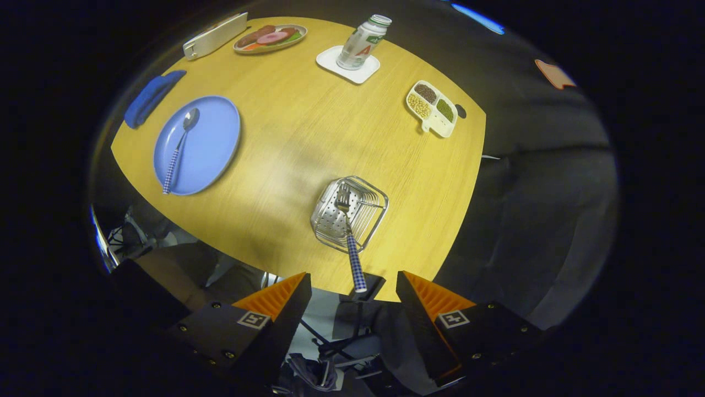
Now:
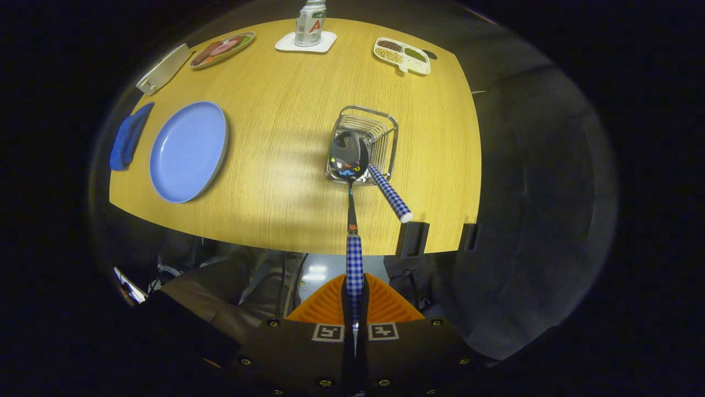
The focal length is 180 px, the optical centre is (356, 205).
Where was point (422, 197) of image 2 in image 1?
[388, 257]
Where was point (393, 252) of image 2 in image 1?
[347, 293]
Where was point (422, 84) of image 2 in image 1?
[435, 147]
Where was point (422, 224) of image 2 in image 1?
[379, 279]
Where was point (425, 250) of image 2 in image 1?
[375, 298]
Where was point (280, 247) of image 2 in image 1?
[251, 262]
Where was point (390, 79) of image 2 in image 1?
[407, 135]
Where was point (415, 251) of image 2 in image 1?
[366, 297]
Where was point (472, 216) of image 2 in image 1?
[428, 279]
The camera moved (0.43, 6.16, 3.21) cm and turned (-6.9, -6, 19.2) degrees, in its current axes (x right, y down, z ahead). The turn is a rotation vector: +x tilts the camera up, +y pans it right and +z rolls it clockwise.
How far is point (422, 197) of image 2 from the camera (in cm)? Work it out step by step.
Match in image 1: (388, 257)
Lens distortion: too large to triangulate
Depth: about 33.8 cm
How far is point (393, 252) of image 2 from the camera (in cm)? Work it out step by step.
Match in image 1: (347, 293)
Lens distortion: too large to triangulate
Depth: about 34.2 cm
